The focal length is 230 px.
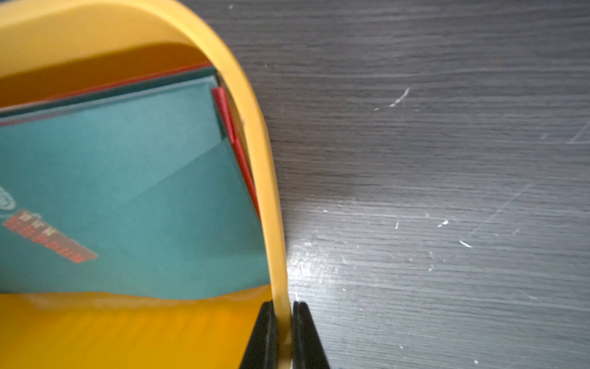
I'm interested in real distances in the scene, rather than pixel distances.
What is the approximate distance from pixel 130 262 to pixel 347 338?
0.481 ft

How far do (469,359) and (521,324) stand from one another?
0.04 metres

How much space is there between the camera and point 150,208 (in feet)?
0.34

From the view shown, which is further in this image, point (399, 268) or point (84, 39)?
point (399, 268)

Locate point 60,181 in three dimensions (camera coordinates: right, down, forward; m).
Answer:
(-0.101, -0.001, 0.096)

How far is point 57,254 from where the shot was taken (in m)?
0.13

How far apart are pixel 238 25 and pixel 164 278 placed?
0.14 meters

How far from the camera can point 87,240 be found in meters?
0.12

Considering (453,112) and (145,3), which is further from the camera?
(453,112)

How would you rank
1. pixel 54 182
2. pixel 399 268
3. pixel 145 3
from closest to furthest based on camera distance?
pixel 145 3
pixel 54 182
pixel 399 268

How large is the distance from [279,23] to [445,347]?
8.31 inches

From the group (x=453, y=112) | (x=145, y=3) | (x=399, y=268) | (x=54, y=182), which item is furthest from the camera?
(x=399, y=268)

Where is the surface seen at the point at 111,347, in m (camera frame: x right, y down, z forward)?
(-0.115, 0.095, 0.141)

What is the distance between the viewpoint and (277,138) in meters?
0.13

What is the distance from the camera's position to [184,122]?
0.260 feet

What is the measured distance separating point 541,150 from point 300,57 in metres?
0.13

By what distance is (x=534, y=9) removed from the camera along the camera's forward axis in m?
0.10

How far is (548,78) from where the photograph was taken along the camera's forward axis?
111 mm

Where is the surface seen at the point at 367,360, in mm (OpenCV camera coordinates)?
(51, 115, 161)

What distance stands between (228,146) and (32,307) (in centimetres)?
20.5

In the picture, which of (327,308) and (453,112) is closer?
(453,112)

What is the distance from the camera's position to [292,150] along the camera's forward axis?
0.13m

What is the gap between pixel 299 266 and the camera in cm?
15.1
